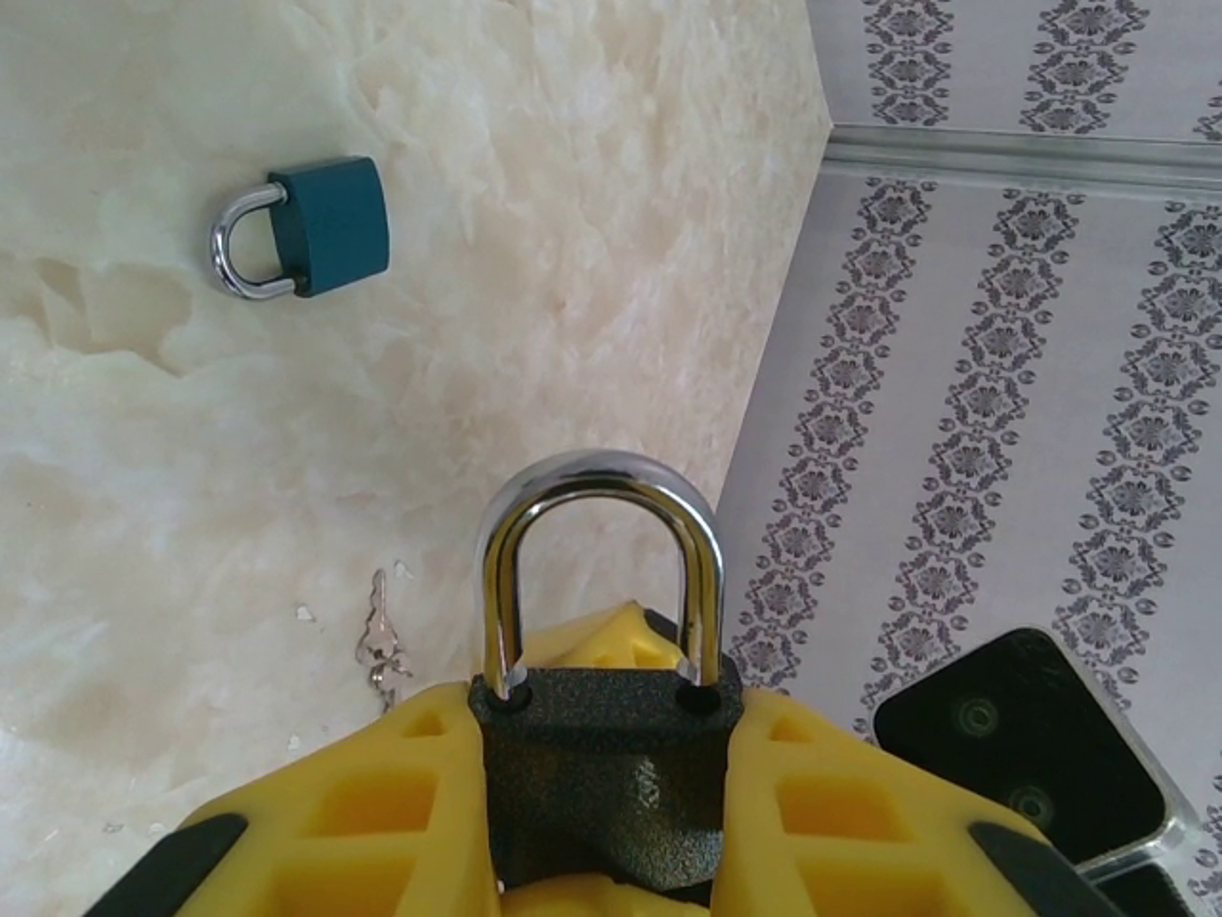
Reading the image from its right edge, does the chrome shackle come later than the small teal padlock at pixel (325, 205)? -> no
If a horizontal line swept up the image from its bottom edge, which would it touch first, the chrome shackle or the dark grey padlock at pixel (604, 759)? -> the dark grey padlock
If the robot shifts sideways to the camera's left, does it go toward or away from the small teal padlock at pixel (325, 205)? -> toward
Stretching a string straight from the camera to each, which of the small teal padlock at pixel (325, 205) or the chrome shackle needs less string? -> the chrome shackle
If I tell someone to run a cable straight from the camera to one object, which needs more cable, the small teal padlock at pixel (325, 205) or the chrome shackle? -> the small teal padlock
